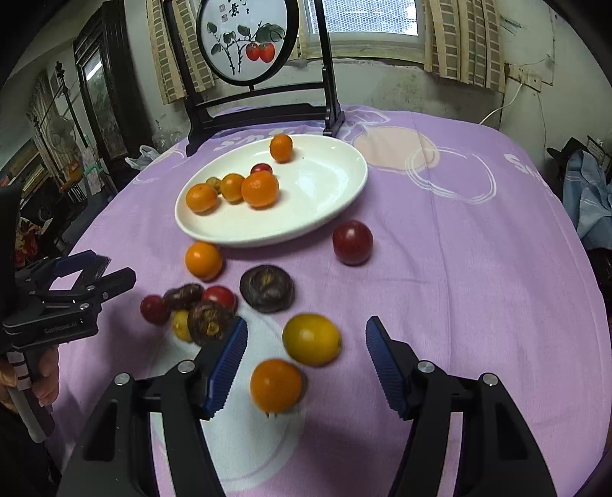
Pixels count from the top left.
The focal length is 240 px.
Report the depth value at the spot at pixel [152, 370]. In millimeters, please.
169
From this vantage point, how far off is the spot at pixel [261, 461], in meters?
0.119
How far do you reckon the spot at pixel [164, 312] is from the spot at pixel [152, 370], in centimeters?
6.0
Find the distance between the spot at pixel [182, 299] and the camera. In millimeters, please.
183
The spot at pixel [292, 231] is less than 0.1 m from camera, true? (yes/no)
No.
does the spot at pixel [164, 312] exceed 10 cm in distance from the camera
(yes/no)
Yes.
